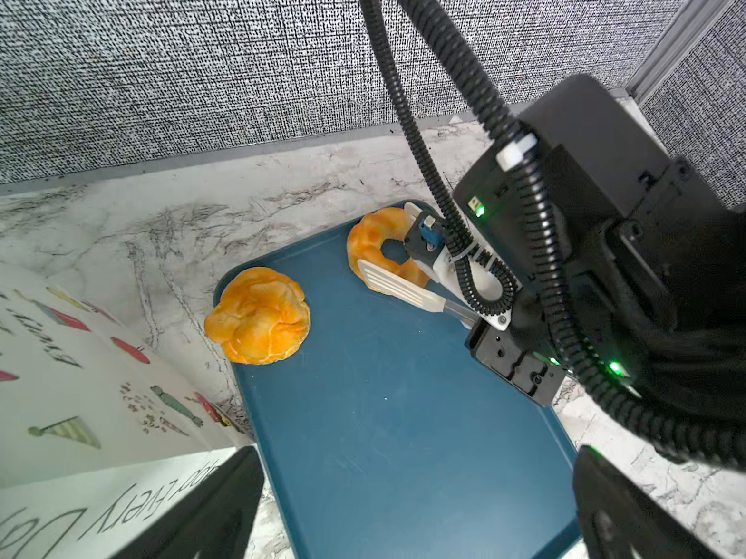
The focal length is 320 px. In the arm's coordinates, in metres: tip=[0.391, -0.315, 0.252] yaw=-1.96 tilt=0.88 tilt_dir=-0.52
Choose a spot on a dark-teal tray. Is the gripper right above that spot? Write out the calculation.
Dark-teal tray: at (389, 409)
Spot straight below the gripper: (373, 439)
Offset right in the image ≈ 0.015 m
Offset up in the image ≈ 0.024 m
Image right, in the arm's axes = (cos(yaw), sin(yaw)) = (cos(-1.96), sin(-1.96)) = (-0.379, -0.925)
Image up, in the arm's axes = (-sin(yaw), cos(yaw)) = (0.925, -0.379)
Move = offset right × image right + offset up × image up = 0.015 × (-0.379, -0.925) + 0.024 × (0.925, -0.379) = (0.017, -0.023) m
Goal = tip + move = (0.391, -0.315) + (0.017, -0.023) = (0.408, -0.338) m
Length of the move = √(0.017² + (-0.023)²) = 0.029 m
Lined up (within 0.02 m)? 0.029 ≥ 0.02, so no
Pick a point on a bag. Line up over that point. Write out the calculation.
Bag: at (43, 360)
Spot straight below the gripper: (373, 439)
Offset right in the image ≈ -0.157 m
Offset up in the image ≈ 0.037 m
Image right, in the arm's axes = (cos(yaw), sin(yaw)) = (cos(-1.96), sin(-1.96)) = (-0.379, -0.925)
Image up, in the arm's axes = (-sin(yaw), cos(yaw)) = (0.925, -0.379)
Move = offset right × image right + offset up × image up = -0.157 × (-0.379, -0.925) + 0.037 × (0.925, -0.379) = (0.094, 0.131) m
Goal = tip + move = (0.391, -0.315) + (0.094, 0.131) = (0.485, -0.184) m
Length of the move = √(0.094² + 0.131²) = 0.161 m
Lined up already (within 0.02 m)? 0.161 ≥ 0.02, so no
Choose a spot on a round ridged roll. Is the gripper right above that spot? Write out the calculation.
Round ridged roll: at (261, 315)
Spot straight below the gripper: (373, 439)
Offset right in the image ≈ -0.108 m
Offset up in the image ≈ 0.097 m
Image right, in the arm's axes = (cos(yaw), sin(yaw)) = (cos(-1.96), sin(-1.96)) = (-0.379, -0.925)
Image up, in the arm's axes = (-sin(yaw), cos(yaw)) = (0.925, -0.379)
Move = offset right × image right + offset up × image up = -0.108 × (-0.379, -0.925) + 0.097 × (0.925, -0.379) = (0.131, 0.063) m
Goal = tip + move = (0.391, -0.315) + (0.131, 0.063) = (0.522, -0.252) m
Length of the move = √(0.131² + 0.063²) = 0.145 m
Lined up (within 0.02 m)? 0.145 ≥ 0.02, so no
